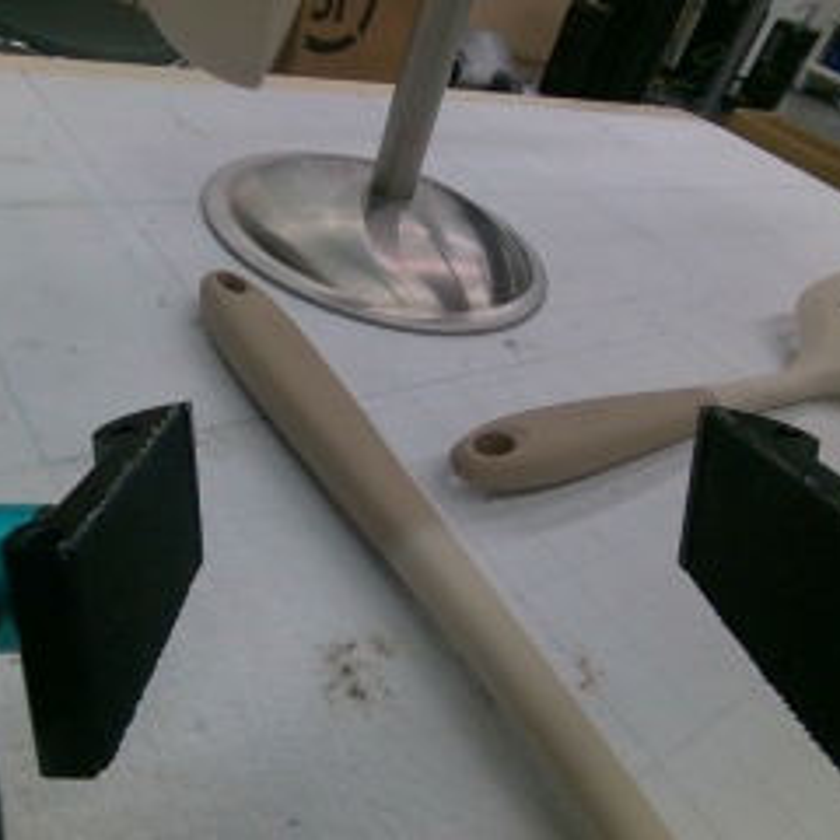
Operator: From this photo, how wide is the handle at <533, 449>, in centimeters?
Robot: ~2.0 centimetres
